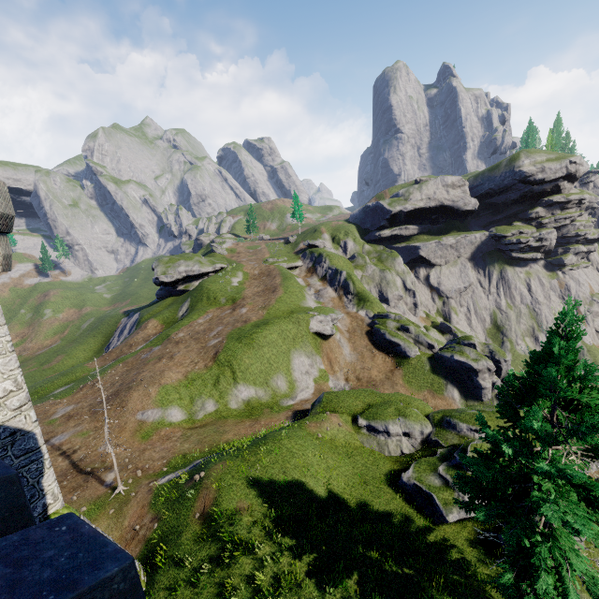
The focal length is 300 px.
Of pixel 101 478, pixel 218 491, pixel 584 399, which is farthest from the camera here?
pixel 101 478

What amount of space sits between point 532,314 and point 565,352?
6678 cm

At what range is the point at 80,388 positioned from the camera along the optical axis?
32375 mm

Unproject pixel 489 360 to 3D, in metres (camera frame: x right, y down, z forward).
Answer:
(20.22, 6.51, 31.80)

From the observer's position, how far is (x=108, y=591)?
114 inches

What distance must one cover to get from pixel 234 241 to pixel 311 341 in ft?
157

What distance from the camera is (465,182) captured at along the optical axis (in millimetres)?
68938

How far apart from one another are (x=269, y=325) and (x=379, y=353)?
48.0ft

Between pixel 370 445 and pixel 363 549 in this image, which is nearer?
pixel 363 549

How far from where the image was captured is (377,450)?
2178cm

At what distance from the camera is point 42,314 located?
71875 mm

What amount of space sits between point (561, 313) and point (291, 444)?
15847mm

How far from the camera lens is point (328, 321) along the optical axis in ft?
119

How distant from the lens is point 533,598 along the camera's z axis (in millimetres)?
8641

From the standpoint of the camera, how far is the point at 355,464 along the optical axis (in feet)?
64.6

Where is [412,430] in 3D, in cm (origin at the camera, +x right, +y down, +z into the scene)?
(818, 954, 2172)

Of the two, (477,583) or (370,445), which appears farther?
(370,445)

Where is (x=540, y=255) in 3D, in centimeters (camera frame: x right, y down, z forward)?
(5200, -939, 6462)

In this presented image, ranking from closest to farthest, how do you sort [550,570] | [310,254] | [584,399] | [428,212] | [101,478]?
[584,399]
[550,570]
[101,478]
[310,254]
[428,212]

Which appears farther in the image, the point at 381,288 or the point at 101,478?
the point at 381,288

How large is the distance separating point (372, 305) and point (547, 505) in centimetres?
3684

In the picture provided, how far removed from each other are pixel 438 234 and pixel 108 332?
75111 mm

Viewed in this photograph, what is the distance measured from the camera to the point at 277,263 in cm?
5719
